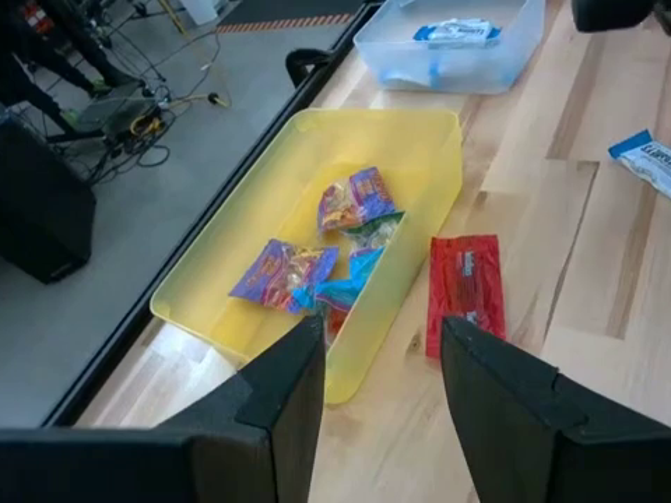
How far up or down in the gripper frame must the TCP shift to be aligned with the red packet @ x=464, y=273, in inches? Move 3.0 in down.
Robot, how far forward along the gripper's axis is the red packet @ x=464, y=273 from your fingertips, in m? Roughly 0.225 m.
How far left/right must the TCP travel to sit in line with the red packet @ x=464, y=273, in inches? That's 3.2 in right.
